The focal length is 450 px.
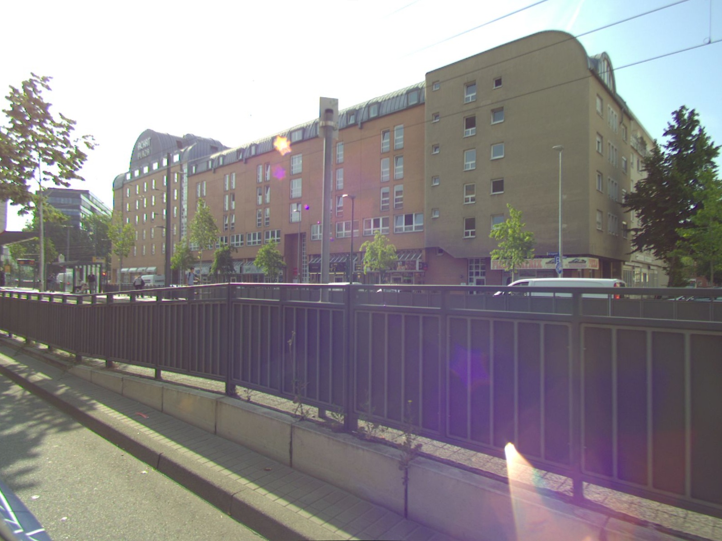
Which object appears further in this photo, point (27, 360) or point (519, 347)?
point (519, 347)

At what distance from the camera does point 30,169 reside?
10.2 metres

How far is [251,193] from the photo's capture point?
5803 centimetres

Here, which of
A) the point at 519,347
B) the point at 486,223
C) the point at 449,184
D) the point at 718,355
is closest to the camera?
the point at 718,355

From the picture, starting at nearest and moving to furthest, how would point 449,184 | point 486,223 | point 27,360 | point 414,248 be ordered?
point 27,360, point 486,223, point 449,184, point 414,248

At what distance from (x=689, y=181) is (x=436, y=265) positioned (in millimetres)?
20158

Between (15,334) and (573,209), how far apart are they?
31.5 m

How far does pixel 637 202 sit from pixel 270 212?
38.4 m

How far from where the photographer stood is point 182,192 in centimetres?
7106

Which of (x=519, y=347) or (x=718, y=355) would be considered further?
(x=519, y=347)

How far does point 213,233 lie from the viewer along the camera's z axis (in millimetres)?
25958

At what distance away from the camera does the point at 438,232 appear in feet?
126

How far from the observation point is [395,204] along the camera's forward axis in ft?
140

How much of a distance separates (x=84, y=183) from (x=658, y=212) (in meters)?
36.3

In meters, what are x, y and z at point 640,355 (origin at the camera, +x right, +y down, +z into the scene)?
(5.76, 1.71, 9.35)

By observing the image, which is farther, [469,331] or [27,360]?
[469,331]

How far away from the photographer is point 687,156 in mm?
32317

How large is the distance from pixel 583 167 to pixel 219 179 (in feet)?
157

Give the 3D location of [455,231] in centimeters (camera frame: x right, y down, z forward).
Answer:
(776, -319, 3731)

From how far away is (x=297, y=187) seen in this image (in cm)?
5229

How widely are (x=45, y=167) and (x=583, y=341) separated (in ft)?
42.5

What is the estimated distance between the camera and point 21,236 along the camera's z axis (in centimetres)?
1464

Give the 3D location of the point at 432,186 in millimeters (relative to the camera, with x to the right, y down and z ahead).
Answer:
(6182, -7059, 38952)
